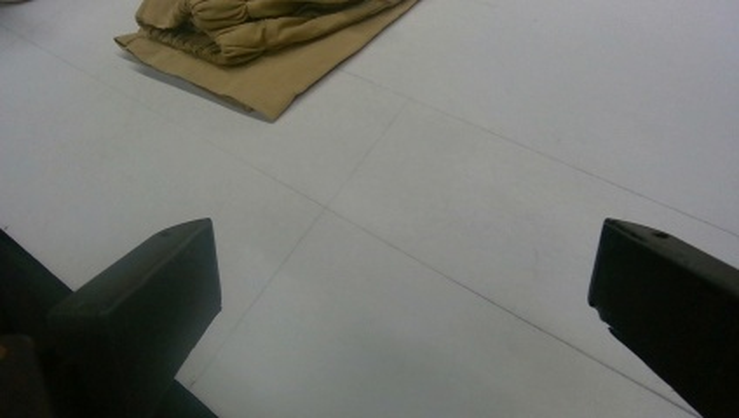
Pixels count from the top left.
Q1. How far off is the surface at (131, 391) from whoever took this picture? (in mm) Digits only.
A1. 63

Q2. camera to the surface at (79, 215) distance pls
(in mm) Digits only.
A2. 220

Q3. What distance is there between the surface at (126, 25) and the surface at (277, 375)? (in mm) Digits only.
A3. 298

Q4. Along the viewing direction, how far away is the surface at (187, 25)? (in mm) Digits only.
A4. 267

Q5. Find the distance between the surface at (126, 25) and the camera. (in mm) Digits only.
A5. 300

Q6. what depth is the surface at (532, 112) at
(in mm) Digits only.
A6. 233

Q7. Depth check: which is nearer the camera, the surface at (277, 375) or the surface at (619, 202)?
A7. surface at (277, 375)

